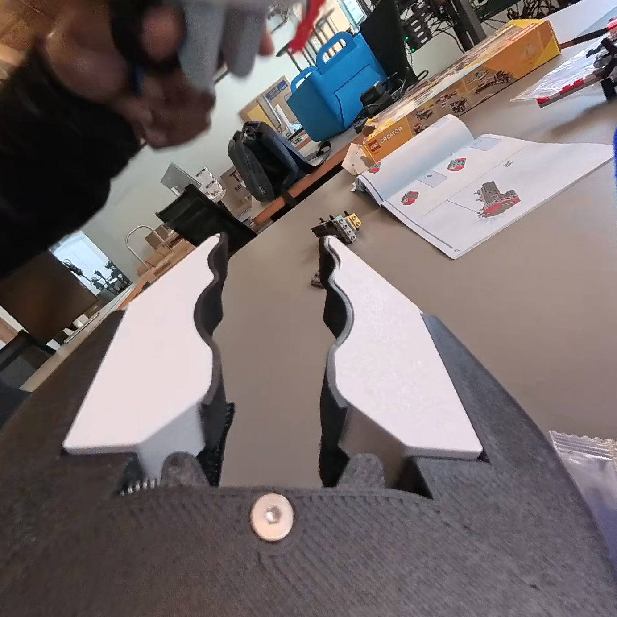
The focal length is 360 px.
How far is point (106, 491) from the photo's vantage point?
57mm

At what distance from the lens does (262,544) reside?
0.169 ft

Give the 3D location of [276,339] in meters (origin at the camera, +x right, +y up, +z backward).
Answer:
(-0.034, -0.026, -0.347)

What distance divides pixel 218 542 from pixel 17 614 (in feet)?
0.077

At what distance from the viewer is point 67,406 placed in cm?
6.7

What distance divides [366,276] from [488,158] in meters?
0.315

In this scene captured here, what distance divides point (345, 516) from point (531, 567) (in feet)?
0.086

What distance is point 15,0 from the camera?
2.832 metres

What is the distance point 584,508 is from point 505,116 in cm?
46.4

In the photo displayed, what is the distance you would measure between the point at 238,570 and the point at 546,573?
4.2cm

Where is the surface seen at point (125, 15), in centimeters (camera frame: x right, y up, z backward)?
(-8.9, 14.2, -15.0)

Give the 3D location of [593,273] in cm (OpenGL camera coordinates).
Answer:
(13.8, 2.0, -19.1)

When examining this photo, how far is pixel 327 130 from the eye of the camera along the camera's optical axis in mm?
1570

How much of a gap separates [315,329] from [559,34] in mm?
589

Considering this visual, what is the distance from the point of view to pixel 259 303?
17.73 inches

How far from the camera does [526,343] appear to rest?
185 mm

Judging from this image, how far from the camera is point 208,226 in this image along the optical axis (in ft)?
5.420

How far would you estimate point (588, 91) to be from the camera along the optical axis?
336 mm
